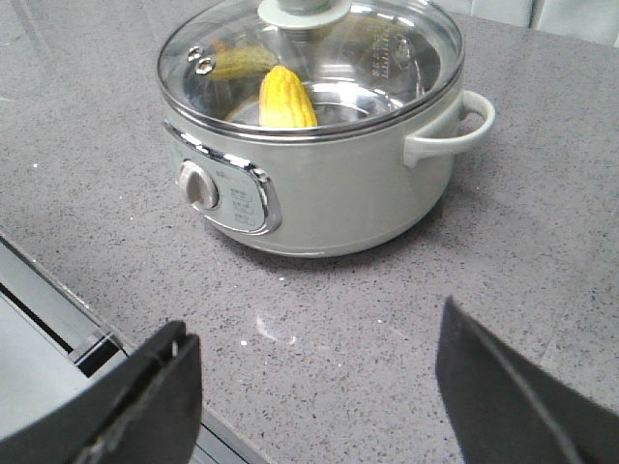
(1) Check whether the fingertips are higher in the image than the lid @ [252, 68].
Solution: No
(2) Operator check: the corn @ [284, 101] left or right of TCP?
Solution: Left
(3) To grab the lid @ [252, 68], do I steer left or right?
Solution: Left
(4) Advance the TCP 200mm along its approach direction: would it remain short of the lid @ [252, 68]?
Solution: Yes
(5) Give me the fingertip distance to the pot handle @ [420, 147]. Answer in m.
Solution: Approx. 0.224m
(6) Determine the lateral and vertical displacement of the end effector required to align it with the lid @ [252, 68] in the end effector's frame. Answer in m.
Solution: Left by 0.058m / up by 0.047m
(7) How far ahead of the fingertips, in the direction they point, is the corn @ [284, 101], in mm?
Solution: Approx. 324mm
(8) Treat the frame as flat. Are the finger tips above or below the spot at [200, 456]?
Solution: Above
